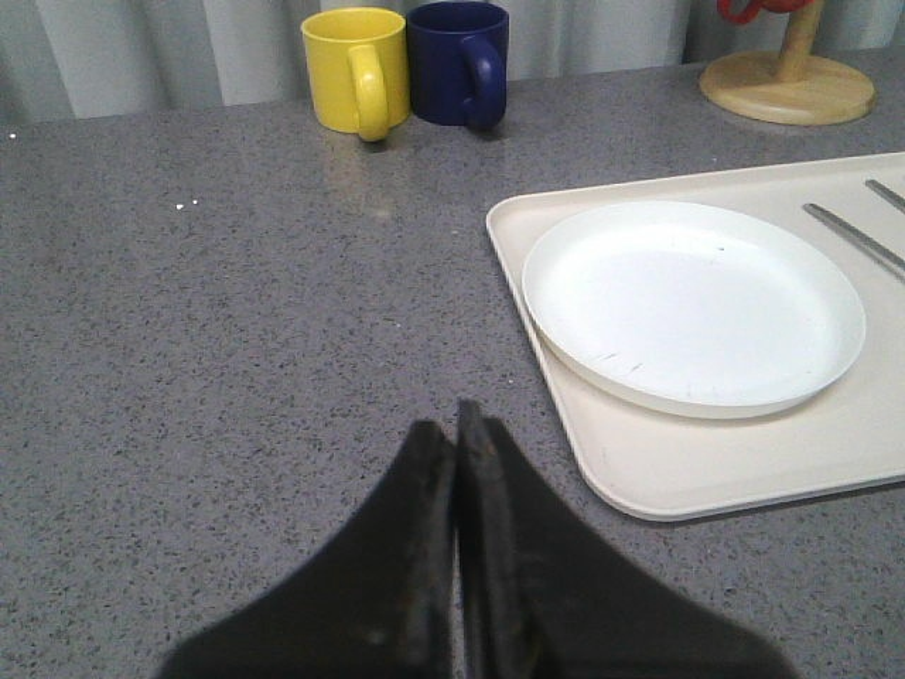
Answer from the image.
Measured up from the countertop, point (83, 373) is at 0 cm.
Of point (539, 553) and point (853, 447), point (539, 553) is higher.
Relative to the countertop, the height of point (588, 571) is 20 cm.
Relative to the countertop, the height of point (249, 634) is 21 cm.
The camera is 27 cm above the countertop.
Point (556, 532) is 19 cm above the countertop.
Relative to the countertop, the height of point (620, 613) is 20 cm.
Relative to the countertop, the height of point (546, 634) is 21 cm.
